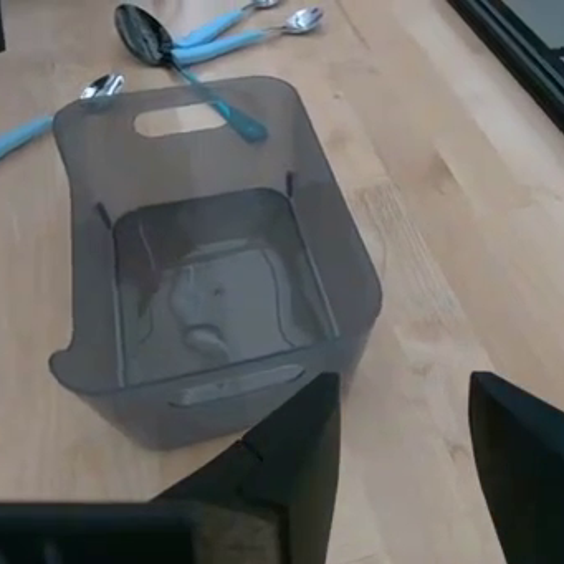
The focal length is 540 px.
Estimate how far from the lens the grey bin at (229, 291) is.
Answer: 0.329 m
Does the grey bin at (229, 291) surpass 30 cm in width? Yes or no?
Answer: No
